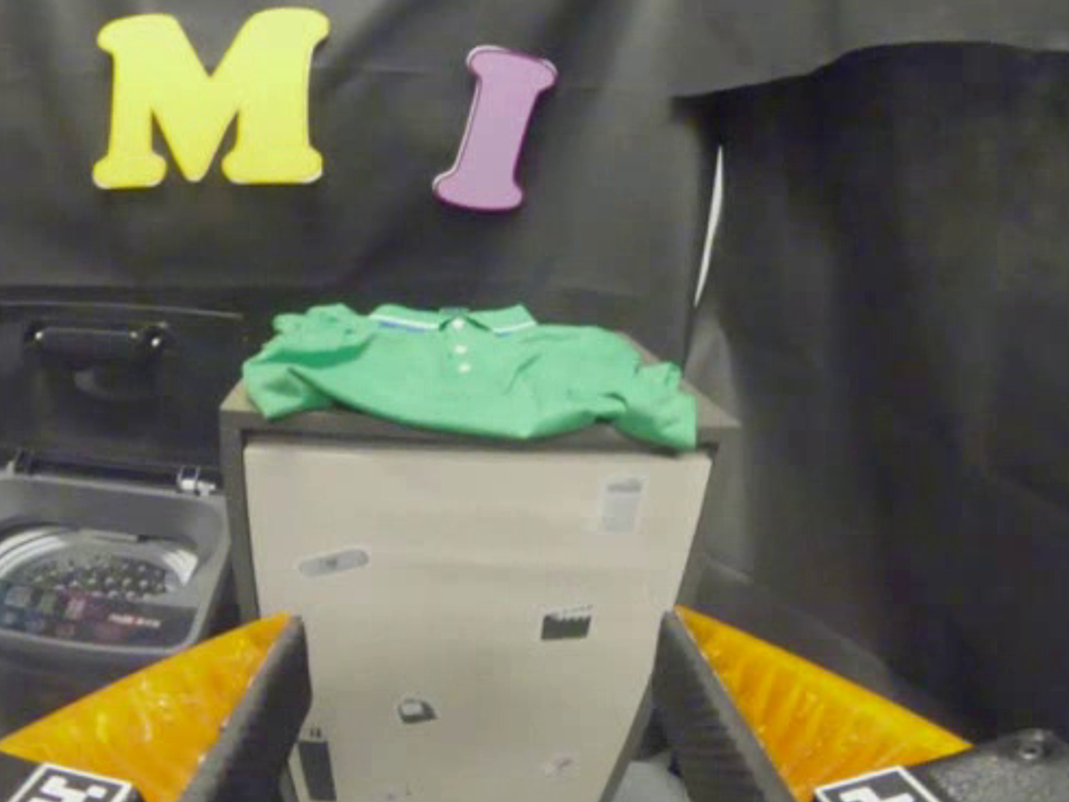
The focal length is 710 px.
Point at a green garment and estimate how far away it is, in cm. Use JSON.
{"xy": [481, 372], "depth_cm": 56.7}
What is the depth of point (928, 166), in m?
0.624
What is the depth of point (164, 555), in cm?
77.2
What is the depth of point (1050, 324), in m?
0.496
